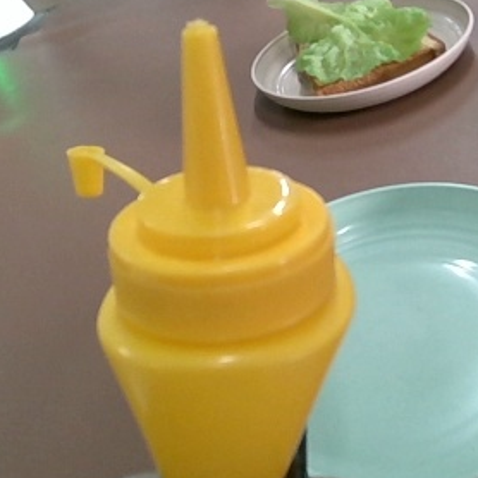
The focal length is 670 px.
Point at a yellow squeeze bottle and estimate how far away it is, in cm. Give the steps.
Position in the image: (224, 312)
Edges: (112, 362), (348, 276)
Size in pixels = √((348 - 112)² + (362 - 276)²) = 251 px
Actual size ≈ 4.1 cm
Distance from the camera = focal length · actual size / size in pixels = 670 · 4.1 / 251 = 10.9 cm
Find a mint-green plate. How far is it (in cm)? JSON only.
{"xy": [473, 349], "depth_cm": 30.9}
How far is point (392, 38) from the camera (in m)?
0.55
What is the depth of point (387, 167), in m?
0.46
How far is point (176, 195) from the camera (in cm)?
11.0
